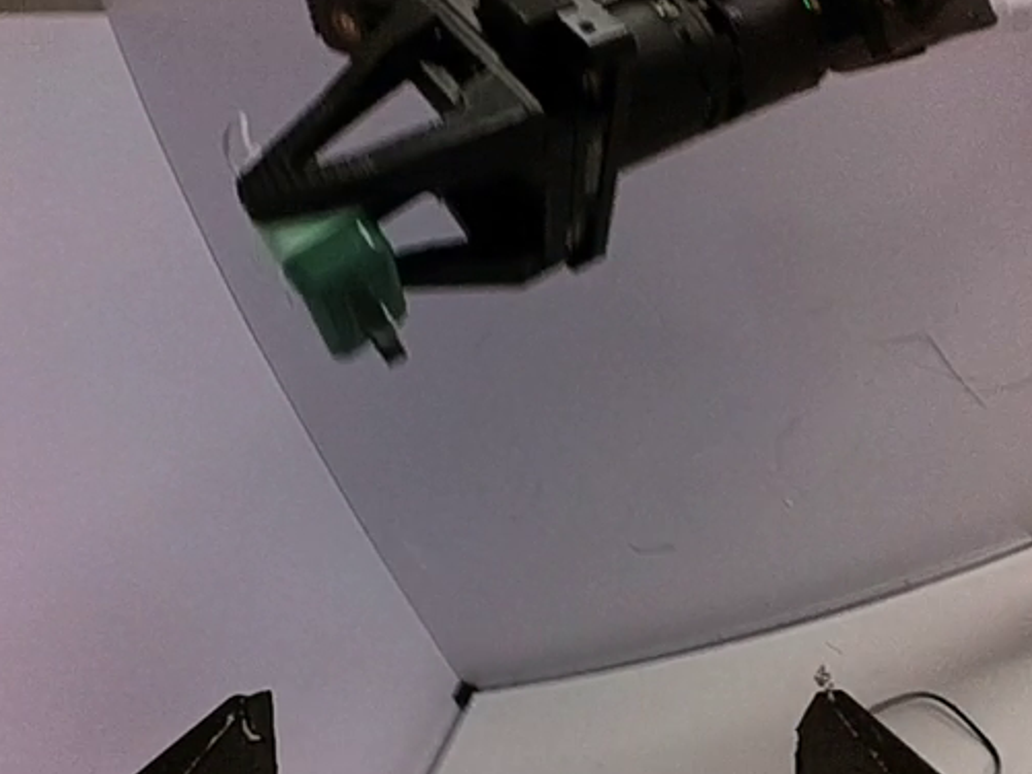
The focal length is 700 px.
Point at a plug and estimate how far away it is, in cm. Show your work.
Location: (340, 280)
Edges: (306, 303), (393, 251)
Apparent span = √((393 − 306)² + (303 − 251)²) = 101 px
Actual span ≈ 2.6 cm
Distance from the camera = focal length × actual span ÷ apparent span = 700 × 2.6 ÷ 101 = 18.0 cm
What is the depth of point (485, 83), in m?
0.168
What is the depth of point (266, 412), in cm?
70.8
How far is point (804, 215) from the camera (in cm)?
54.7
